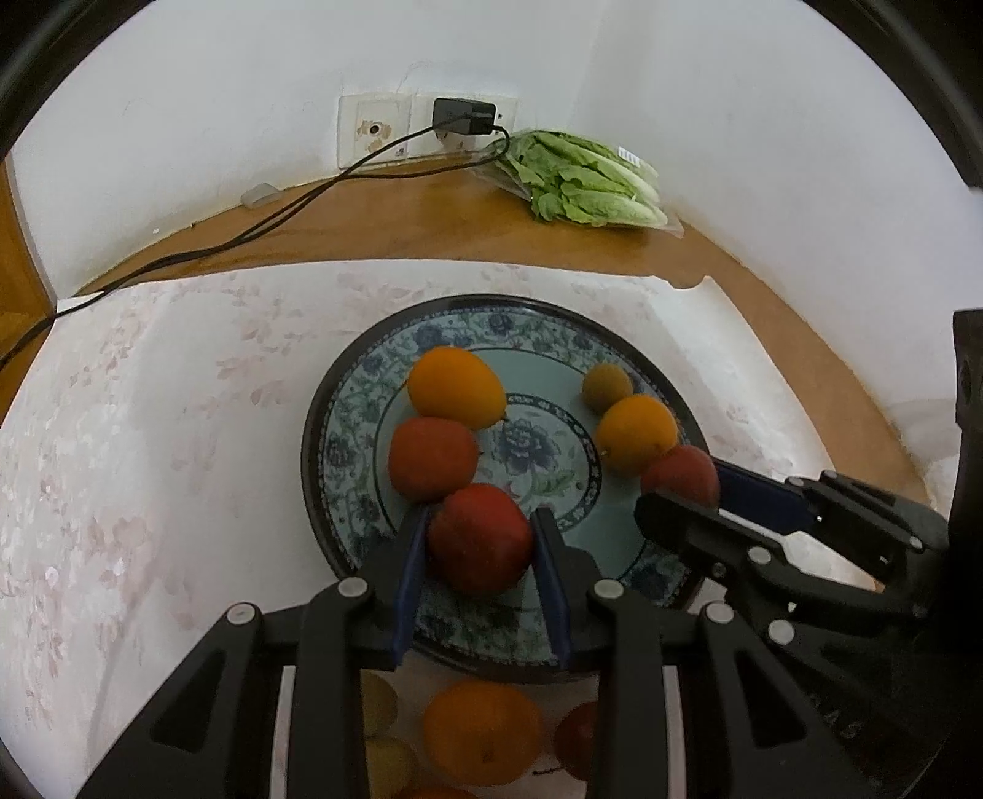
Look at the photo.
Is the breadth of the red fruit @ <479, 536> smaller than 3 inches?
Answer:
Yes
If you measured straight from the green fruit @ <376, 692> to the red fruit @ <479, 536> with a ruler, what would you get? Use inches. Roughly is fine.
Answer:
2
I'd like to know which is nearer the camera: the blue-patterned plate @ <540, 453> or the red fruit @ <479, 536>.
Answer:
red fruit
